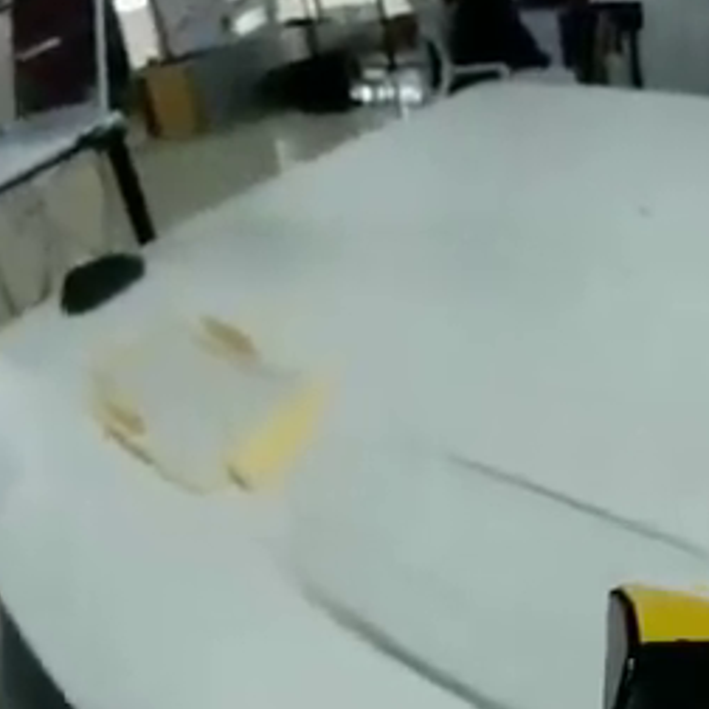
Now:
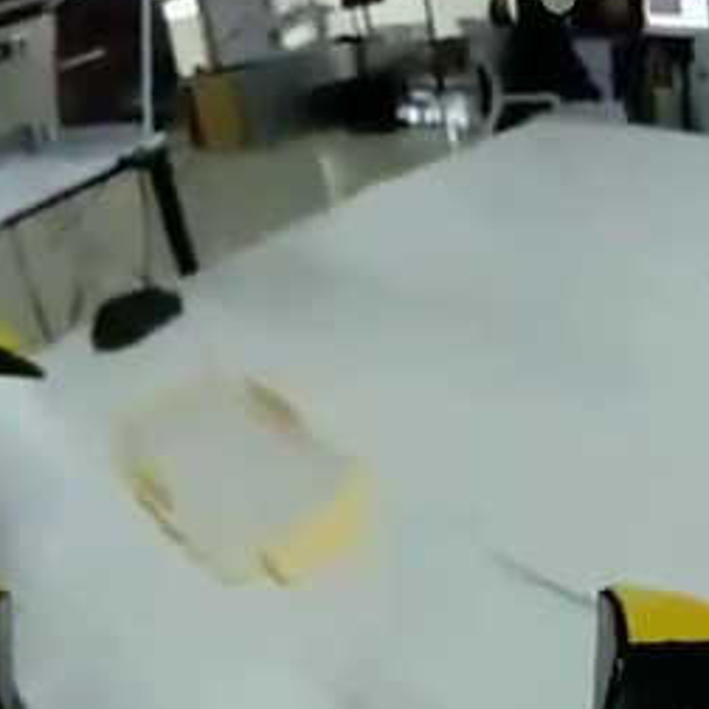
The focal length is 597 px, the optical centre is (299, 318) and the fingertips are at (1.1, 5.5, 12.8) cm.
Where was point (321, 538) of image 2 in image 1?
[281, 447]
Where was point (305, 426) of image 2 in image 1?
[262, 354]
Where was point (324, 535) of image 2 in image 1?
[285, 444]
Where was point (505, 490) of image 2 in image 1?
[453, 399]
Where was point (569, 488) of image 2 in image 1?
[515, 395]
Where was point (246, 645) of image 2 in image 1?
[215, 545]
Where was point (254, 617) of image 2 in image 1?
[220, 521]
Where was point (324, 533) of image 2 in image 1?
[285, 442]
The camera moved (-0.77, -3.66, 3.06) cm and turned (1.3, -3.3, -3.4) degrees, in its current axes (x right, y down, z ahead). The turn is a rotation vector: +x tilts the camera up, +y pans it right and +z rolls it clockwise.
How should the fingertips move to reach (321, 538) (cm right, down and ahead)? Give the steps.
Same point in image 1: (281, 447)
Lens distortion: too large to triangulate
Depth ≈ 30.9 cm
Right of the camera ≈ 1.2 cm
Down from the camera ≈ 12.0 cm
Offset = (right, down, depth) − fingertips = (1.2, 12.0, 30.9) − (1.1, 5.5, 12.8) = (0.1, 6.5, 18.1) cm
Between the fingers? no
